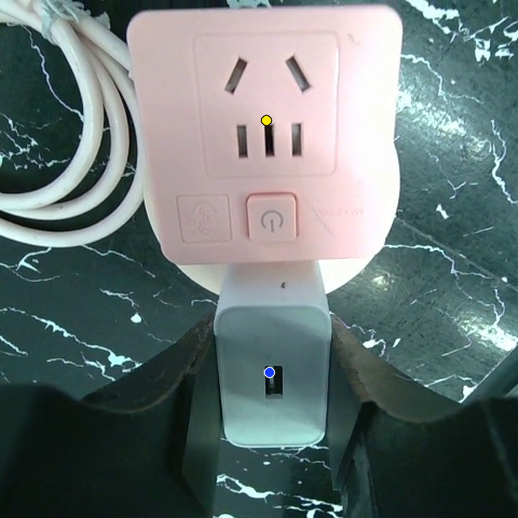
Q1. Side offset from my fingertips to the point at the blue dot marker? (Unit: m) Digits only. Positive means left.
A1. +0.002

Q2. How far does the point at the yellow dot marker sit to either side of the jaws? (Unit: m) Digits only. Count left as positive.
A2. +0.002

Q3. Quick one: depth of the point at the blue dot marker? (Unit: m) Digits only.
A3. 0.118

